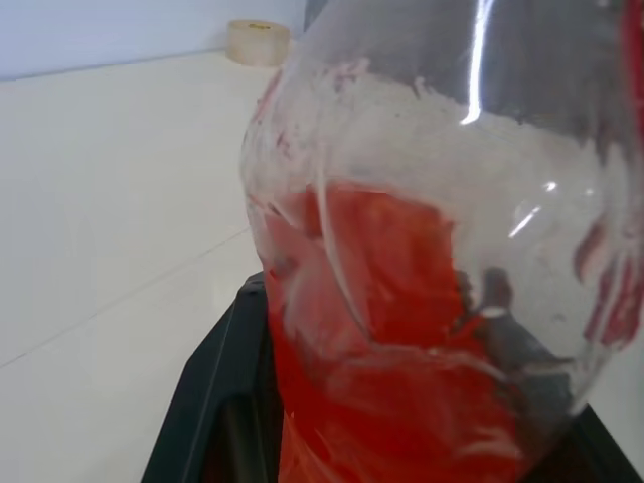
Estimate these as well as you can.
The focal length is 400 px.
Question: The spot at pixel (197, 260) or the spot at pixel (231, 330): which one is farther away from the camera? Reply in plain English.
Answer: The spot at pixel (197, 260) is more distant.

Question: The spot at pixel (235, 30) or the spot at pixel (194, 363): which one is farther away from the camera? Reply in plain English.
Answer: The spot at pixel (235, 30) is more distant.

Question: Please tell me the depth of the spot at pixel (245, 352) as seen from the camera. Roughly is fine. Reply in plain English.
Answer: It's 7 centimeters away.

